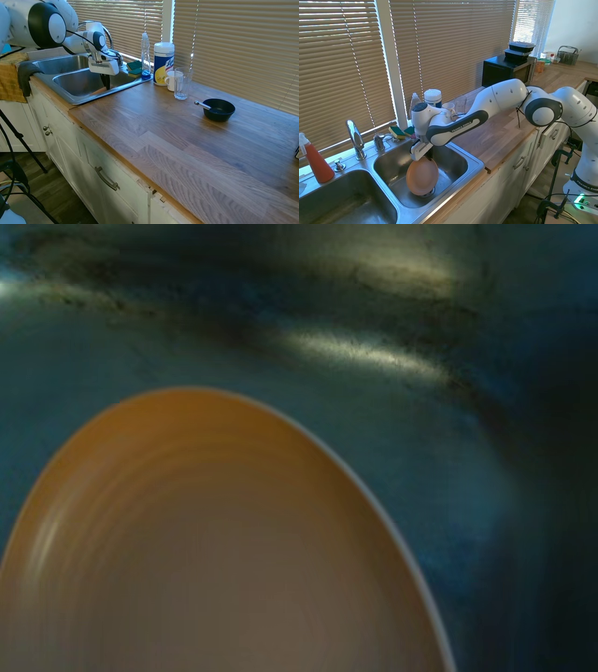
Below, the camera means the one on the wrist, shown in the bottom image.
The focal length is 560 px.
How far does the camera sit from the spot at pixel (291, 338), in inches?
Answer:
Roughly 13.1 in.
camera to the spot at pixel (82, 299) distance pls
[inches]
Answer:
Around 13.8 in.
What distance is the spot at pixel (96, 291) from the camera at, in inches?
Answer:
That's 13.8 in.
